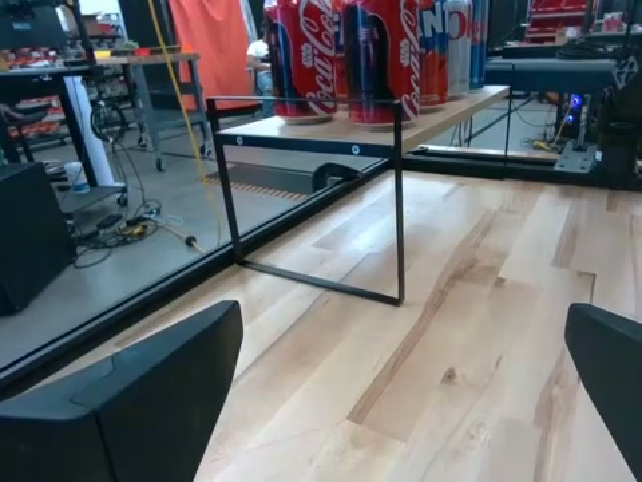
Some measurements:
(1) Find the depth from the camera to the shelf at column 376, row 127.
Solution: around 396 mm
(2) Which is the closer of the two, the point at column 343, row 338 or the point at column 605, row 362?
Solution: the point at column 605, row 362
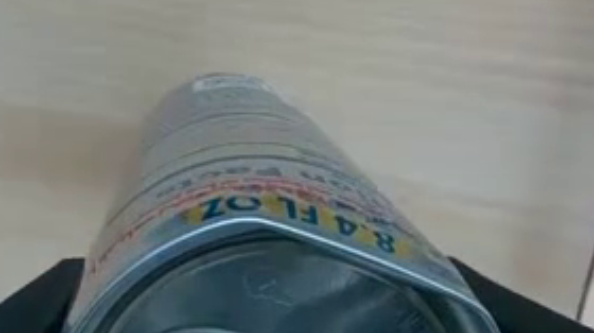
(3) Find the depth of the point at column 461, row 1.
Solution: around 220 mm
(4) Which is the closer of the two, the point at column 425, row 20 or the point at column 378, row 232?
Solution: the point at column 378, row 232
